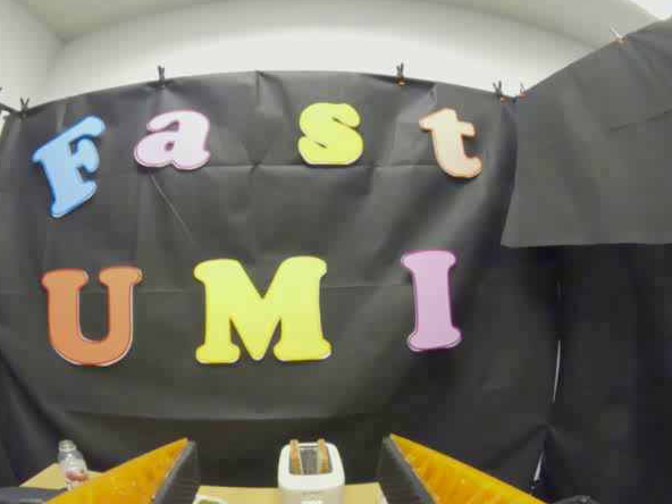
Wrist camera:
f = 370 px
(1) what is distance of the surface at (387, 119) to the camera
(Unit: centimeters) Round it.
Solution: About 120 cm.
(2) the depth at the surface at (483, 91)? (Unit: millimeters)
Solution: About 1349 mm.
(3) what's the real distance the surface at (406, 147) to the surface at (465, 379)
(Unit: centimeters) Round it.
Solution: About 84 cm.
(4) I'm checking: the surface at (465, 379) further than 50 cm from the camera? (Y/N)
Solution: Y.
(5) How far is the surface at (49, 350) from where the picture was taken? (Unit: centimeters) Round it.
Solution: About 75 cm.
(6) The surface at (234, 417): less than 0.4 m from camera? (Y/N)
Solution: N.
